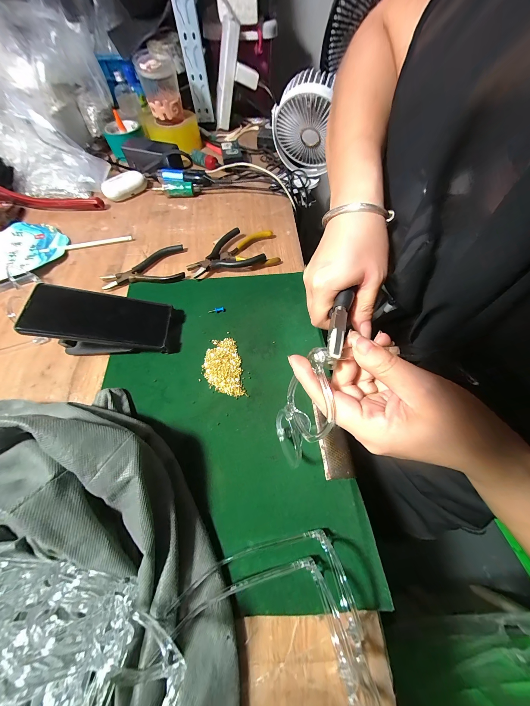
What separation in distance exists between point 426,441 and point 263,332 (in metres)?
0.25

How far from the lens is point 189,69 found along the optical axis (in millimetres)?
544

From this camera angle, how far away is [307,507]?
24.4 cm

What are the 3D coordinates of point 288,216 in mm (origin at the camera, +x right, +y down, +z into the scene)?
(47, -280, 458)

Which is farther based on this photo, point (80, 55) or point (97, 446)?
point (80, 55)

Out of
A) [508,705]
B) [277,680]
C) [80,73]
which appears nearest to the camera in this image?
[277,680]

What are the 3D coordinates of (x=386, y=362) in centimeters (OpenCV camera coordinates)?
(7.9, 0.6, 14.5)

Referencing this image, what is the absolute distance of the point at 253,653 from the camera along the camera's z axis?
0.649ft

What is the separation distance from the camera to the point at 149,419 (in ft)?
0.94

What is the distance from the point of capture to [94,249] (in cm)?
42.5

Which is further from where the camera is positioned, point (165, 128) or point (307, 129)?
point (165, 128)

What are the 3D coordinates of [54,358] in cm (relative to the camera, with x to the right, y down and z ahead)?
(-30.4, 0.8, 32.2)

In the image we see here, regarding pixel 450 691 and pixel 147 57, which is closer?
pixel 450 691

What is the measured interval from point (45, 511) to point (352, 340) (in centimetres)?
26.0

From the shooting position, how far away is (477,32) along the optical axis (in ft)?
0.45

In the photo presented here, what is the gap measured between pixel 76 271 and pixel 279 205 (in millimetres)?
415

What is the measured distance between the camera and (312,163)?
1.656ft

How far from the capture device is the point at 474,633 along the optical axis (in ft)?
1.52

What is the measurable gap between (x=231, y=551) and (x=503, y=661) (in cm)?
64.3

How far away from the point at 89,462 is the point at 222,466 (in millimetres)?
130

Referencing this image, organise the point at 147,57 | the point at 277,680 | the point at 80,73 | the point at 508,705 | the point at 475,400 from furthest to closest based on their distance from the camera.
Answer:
the point at 80,73 > the point at 147,57 > the point at 508,705 > the point at 277,680 > the point at 475,400

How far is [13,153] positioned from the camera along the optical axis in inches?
18.73

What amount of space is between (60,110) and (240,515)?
0.92m
